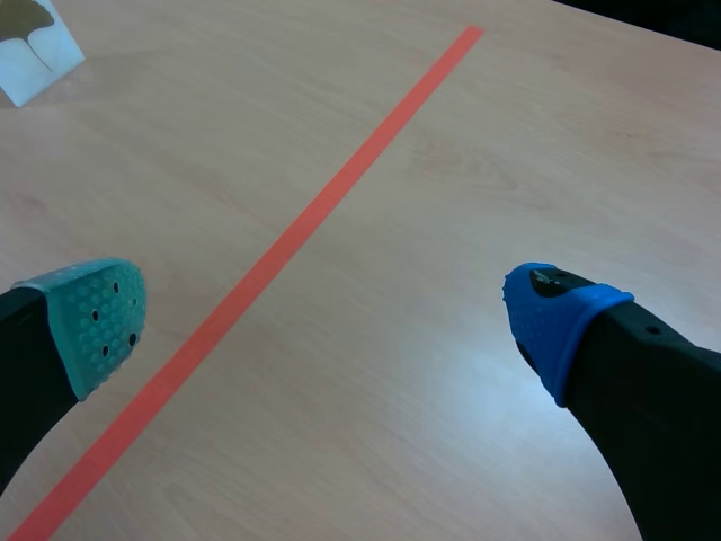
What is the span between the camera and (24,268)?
350 mm

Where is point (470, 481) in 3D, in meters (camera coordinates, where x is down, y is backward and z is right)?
(0.132, -0.270, 0.063)

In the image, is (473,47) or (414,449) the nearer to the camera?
(414,449)

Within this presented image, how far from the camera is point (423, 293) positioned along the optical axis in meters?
0.334

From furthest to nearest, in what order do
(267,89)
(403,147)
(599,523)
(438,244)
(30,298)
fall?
1. (267,89)
2. (403,147)
3. (438,244)
4. (599,523)
5. (30,298)

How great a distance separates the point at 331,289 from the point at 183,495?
0.166 m

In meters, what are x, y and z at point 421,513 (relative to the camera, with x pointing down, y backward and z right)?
(0.147, -0.262, 0.033)

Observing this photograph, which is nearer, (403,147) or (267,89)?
(403,147)

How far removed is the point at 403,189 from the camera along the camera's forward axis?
0.382m

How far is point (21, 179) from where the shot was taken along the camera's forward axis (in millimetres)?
396

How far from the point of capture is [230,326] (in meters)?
0.323

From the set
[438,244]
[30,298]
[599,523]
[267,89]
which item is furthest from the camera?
[267,89]

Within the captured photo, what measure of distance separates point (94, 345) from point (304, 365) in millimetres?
219

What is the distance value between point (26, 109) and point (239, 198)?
0.264 meters

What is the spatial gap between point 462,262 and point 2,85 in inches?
18.26

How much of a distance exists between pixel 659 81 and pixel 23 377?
1.815ft

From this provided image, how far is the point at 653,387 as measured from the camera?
71 millimetres

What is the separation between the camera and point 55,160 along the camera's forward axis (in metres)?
0.408

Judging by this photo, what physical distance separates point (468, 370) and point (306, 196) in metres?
0.195

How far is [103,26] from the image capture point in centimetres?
51.0

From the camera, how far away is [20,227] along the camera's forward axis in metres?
0.371

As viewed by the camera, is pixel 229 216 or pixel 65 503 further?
pixel 229 216

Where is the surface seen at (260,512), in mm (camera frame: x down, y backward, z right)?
(147, -263, -64)
